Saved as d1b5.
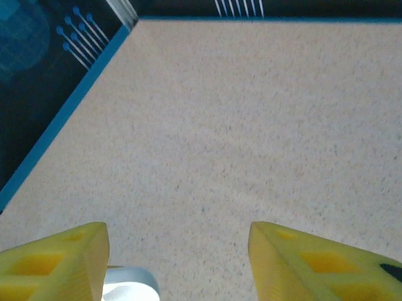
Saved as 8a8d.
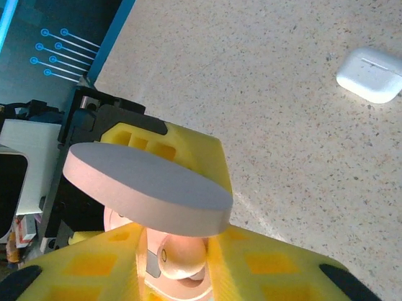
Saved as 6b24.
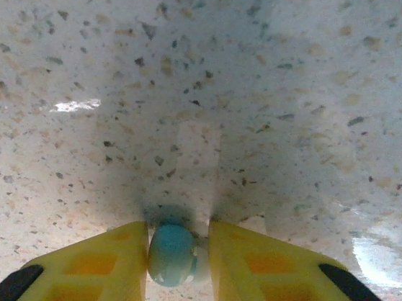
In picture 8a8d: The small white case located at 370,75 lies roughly 27.6 centimetres from the fingertips.
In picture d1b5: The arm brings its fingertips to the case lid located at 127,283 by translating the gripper 2.3 centimetres left, 4.8 centimetres down and 1.7 centimetres forward.
